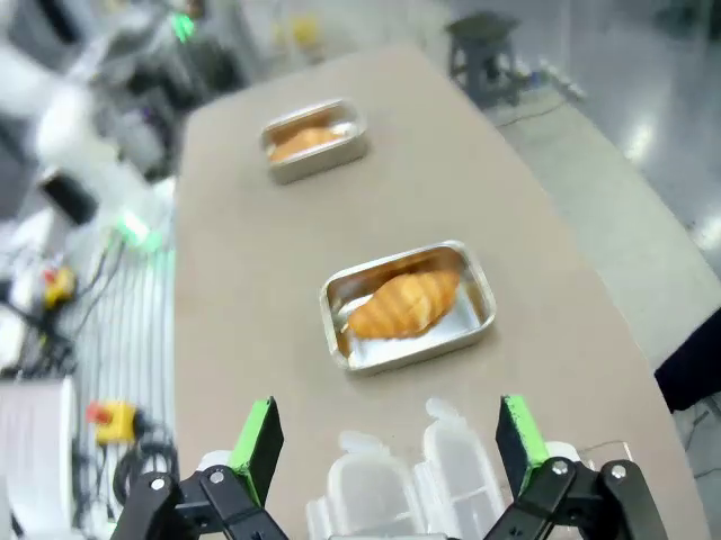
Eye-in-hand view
Prompt: Picture-wise, does getting the lid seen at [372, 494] to the uncovered container seen at [352, 287] require moving it down or up?
Response: up

Prompt: Given a 6.5 centimeters finger opening, is the uncovered container seen at [352, 287] too wide? True or false?
Response: true

